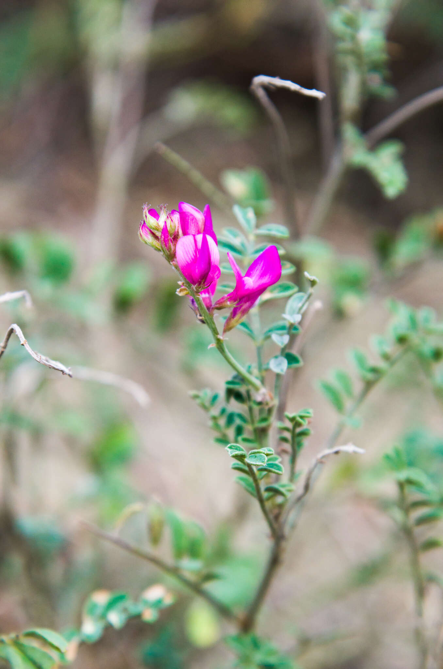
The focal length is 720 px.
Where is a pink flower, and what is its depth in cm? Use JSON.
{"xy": [250, 285], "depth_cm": 16.5}
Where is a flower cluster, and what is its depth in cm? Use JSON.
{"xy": [204, 258], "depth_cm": 15.6}
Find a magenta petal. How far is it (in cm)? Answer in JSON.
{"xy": [203, 259], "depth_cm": 15.6}
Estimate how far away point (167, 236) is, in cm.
15.8
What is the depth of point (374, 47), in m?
0.24
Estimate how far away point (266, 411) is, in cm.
18.9
